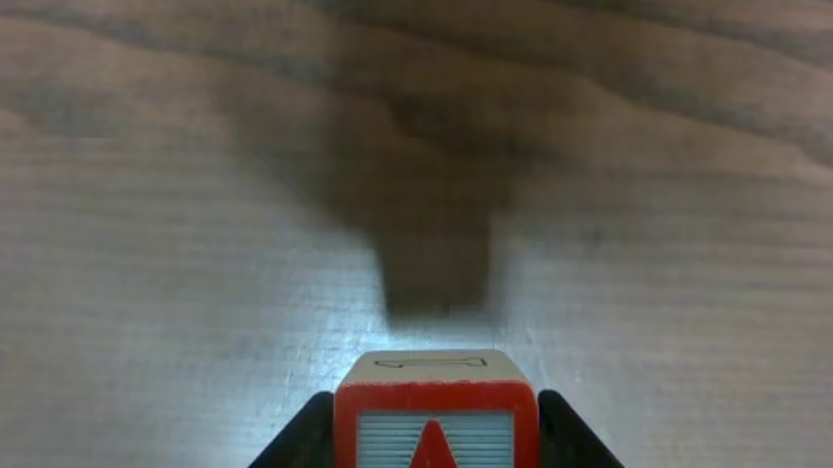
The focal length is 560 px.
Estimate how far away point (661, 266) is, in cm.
13.2
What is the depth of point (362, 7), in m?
0.12
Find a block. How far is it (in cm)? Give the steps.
Position in the image: (434, 408)
Endpoints: (334, 444), (538, 444)
Size in pixels = 538 - 334 = 204 px
Real size ≈ 2.9 cm
Depth = focal length * real size / size in pixels = 560 * 2.9 / 204 = 8.0 cm
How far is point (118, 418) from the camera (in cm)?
13.9
